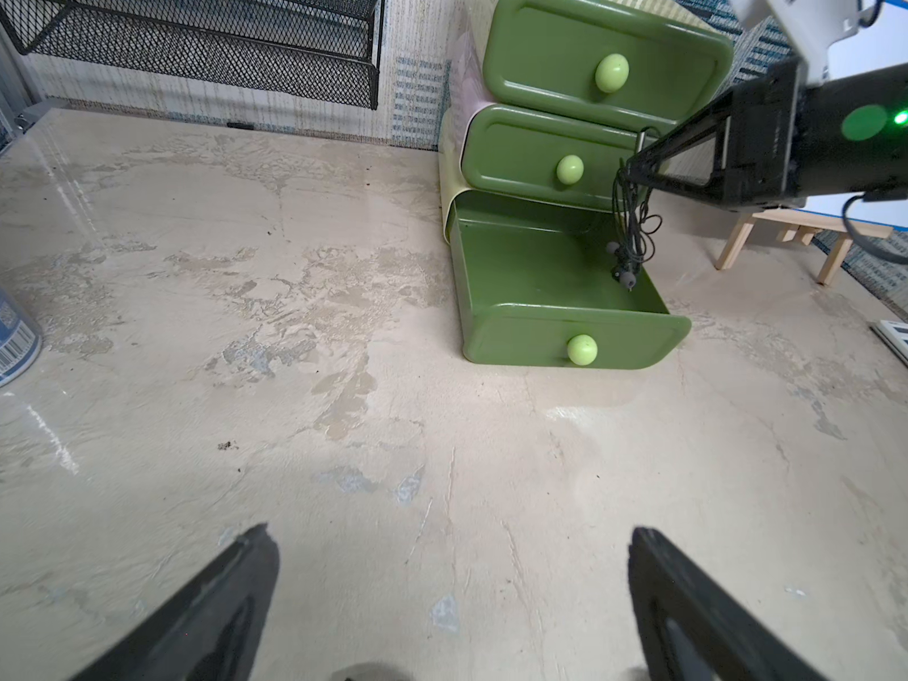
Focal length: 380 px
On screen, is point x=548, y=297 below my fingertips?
No.
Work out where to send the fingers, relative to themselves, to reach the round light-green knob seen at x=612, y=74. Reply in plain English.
To get to the round light-green knob seen at x=612, y=74: 115 mm right, 120 mm up and 267 mm forward.
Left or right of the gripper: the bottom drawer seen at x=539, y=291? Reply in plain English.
I'm going with right.
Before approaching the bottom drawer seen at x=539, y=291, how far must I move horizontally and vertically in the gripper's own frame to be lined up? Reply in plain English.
To line the gripper up with the bottom drawer seen at x=539, y=291 in its own frame, it should move 88 mm right and 58 mm down.
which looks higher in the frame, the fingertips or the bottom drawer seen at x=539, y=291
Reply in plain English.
The bottom drawer seen at x=539, y=291 is higher in the frame.
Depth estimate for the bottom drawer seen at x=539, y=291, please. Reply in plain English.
That's 399 mm.
